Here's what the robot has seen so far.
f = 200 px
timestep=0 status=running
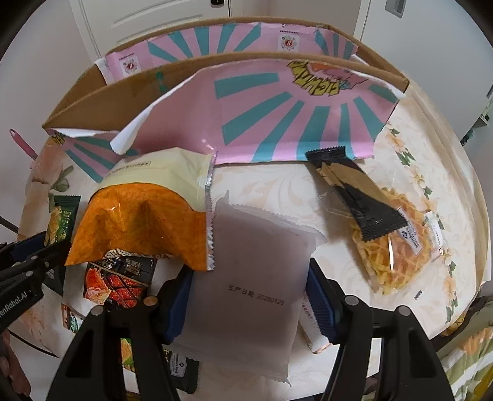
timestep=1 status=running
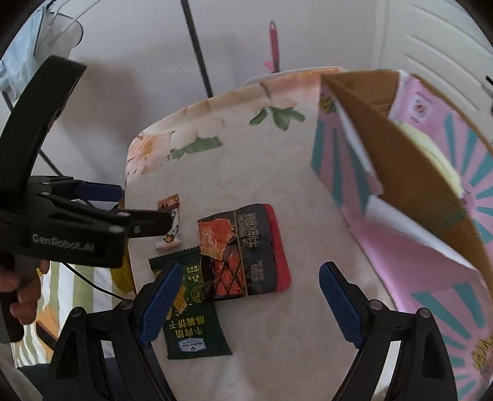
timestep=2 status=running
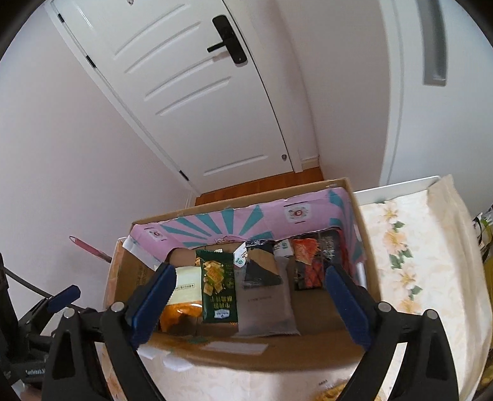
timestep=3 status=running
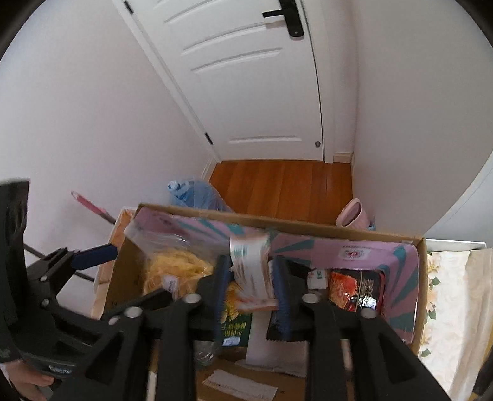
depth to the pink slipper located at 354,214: 0.53 meters.
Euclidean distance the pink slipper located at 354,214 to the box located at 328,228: 0.48 meters.
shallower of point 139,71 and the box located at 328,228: The box located at 328,228.
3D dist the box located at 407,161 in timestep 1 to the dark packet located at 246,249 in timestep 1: 0.12 meters.
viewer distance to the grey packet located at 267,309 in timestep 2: 0.20 meters.
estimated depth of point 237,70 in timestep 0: 0.09 meters.
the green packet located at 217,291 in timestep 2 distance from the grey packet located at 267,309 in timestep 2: 0.06 meters.
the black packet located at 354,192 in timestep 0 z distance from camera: 0.12 meters.
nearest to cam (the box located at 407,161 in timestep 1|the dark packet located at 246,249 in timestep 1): The box.
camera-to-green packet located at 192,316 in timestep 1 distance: 0.12 meters.
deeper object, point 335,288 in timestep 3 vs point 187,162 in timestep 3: Point 187,162 in timestep 3.
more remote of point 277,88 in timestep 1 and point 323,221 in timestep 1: Point 277,88 in timestep 1.
